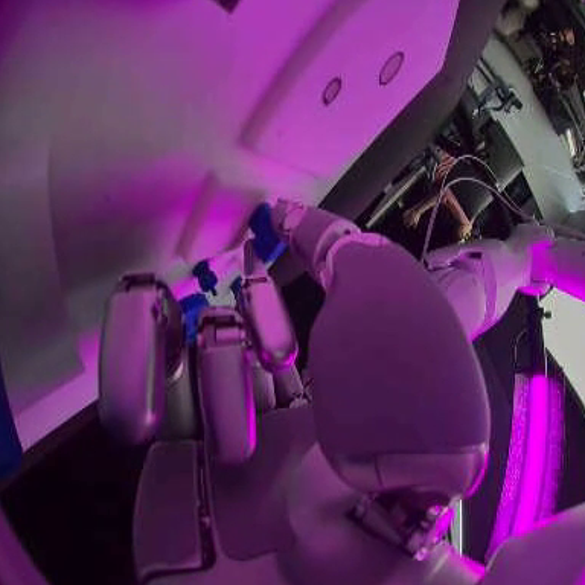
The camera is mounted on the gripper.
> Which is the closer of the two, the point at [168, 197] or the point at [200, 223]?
The point at [168, 197]
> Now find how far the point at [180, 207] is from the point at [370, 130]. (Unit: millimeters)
Approx. 162mm
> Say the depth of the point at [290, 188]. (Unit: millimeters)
Approx. 144mm
